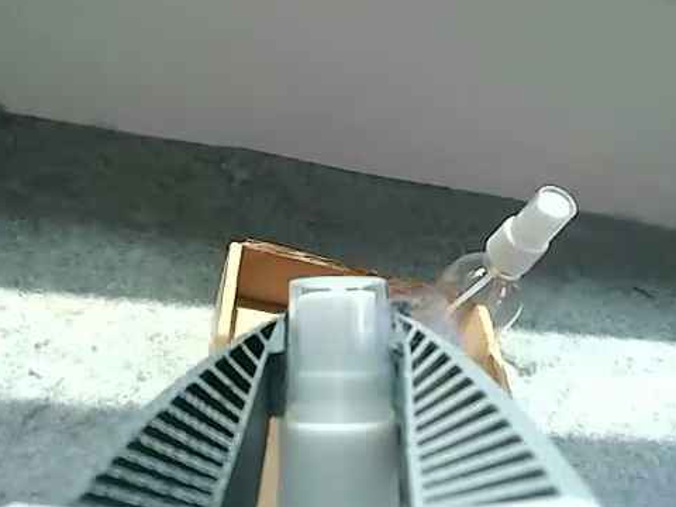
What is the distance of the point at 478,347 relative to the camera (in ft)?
1.18

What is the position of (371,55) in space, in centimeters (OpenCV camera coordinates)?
(2.3, -13.6, 43.4)

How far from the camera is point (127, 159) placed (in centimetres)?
42.3

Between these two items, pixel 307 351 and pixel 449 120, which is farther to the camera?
pixel 449 120

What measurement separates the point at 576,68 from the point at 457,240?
15.2 centimetres

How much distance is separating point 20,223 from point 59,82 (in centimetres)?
10.8

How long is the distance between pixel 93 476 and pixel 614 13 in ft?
1.51

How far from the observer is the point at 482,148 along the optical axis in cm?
51.4

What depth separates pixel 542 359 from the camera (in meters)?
0.43

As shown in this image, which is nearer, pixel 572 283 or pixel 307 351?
pixel 307 351

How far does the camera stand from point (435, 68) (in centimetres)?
45.0

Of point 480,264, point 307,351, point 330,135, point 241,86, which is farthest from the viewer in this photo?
point 330,135

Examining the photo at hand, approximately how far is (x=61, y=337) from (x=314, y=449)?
0.23m

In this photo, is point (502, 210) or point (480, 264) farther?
point (502, 210)

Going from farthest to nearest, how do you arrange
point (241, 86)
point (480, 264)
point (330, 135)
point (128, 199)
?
point (330, 135)
point (241, 86)
point (128, 199)
point (480, 264)

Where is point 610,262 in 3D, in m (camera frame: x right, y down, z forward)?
(0.232, 0.008, 0.550)

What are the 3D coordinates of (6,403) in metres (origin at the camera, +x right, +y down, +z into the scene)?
(-0.145, 0.066, 0.277)

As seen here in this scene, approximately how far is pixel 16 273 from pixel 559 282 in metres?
0.38

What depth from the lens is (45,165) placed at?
0.39 m

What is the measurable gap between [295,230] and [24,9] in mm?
212

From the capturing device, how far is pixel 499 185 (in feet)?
1.80

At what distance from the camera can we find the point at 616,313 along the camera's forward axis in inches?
19.62

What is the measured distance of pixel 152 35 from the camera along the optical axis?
396 mm
